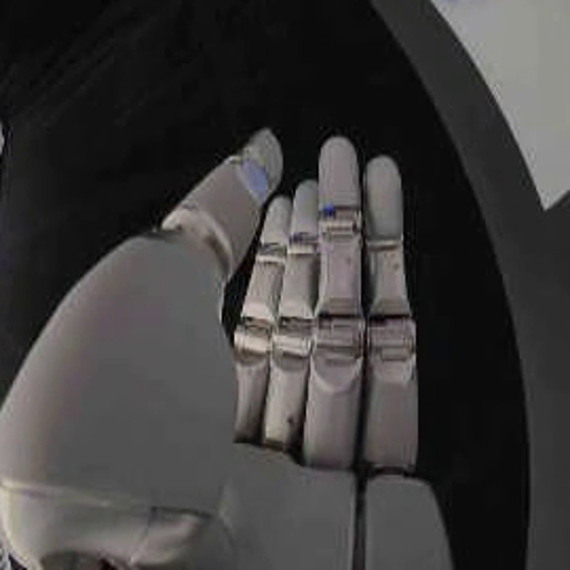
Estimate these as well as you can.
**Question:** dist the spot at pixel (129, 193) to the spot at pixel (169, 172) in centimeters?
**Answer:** ~16 cm.

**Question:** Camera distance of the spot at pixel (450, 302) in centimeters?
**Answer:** ~58 cm.

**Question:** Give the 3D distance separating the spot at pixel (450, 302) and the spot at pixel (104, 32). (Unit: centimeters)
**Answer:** ~147 cm.

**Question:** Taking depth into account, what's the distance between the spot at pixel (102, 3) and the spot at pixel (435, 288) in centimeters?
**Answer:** ~159 cm.

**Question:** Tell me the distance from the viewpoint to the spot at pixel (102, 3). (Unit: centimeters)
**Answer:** ~90 cm.

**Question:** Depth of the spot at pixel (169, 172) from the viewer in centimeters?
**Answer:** ~76 cm.

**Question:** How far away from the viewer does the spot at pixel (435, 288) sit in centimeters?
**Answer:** ~59 cm.

